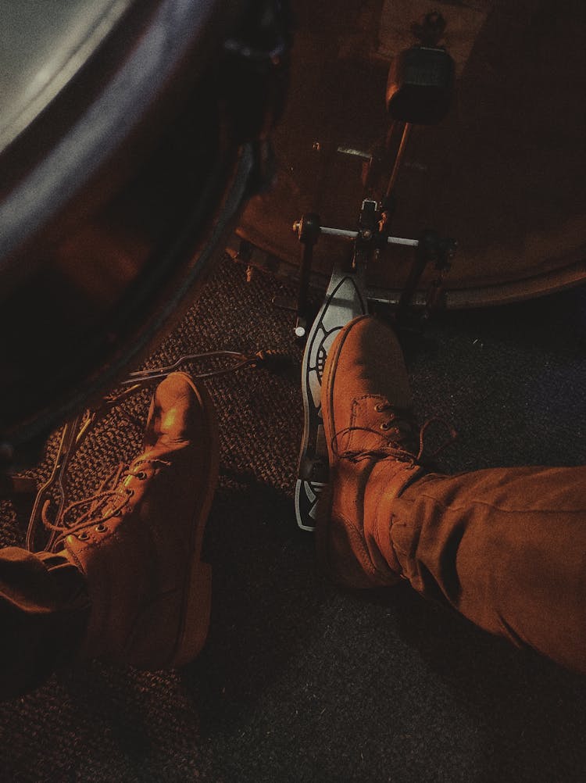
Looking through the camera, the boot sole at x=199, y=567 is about seven hundred forty-four millimetres away.
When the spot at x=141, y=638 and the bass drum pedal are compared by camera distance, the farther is the bass drum pedal.
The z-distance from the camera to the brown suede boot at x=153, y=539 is seven hundred twenty-one millimetres.
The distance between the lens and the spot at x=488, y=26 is five hundred thirty-one millimetres.
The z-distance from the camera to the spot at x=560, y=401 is eight hundred fifty-eight millimetres.
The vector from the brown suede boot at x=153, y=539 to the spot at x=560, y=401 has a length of four hundred ninety-one millimetres.
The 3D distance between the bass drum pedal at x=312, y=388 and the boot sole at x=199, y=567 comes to two hundred thirty-two millimetres.
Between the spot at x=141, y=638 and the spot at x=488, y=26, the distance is six hundred one millimetres.
